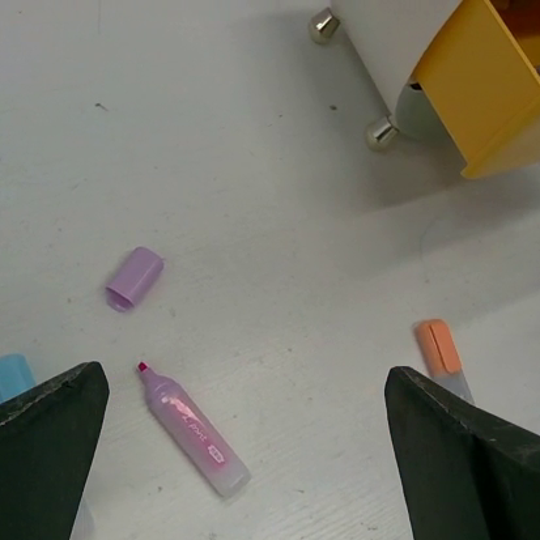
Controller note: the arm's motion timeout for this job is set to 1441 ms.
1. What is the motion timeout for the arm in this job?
1441 ms
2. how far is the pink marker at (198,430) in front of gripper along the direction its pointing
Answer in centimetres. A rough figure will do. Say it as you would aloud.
seven centimetres
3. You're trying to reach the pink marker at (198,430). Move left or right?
left
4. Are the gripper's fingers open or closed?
Open
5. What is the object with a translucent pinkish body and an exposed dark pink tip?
An uncapped marker or highlighter
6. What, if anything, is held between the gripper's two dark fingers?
Nothing
